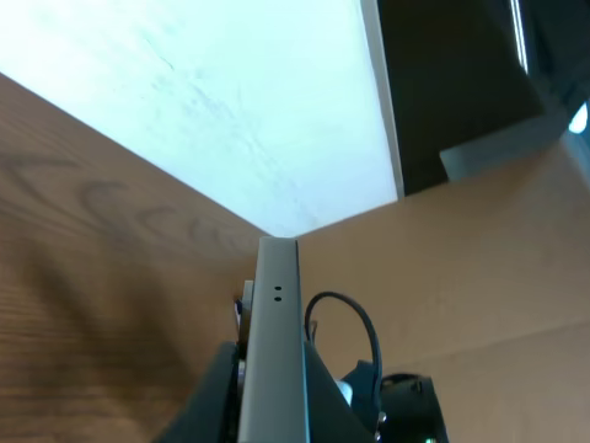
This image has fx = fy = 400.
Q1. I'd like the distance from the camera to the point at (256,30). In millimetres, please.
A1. 429 mm

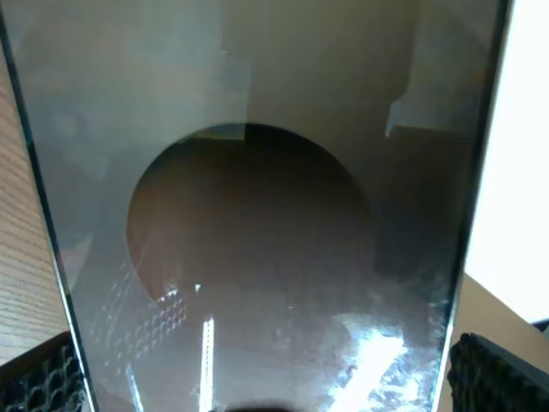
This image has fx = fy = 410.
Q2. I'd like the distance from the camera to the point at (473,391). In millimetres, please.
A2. 87 mm

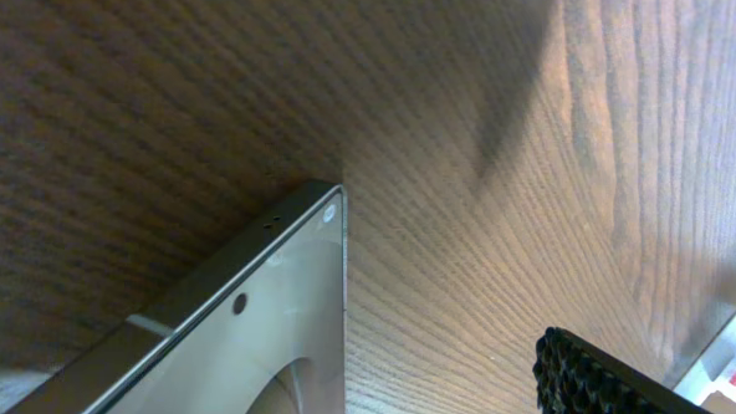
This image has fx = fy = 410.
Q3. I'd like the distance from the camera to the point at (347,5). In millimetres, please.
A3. 81 mm

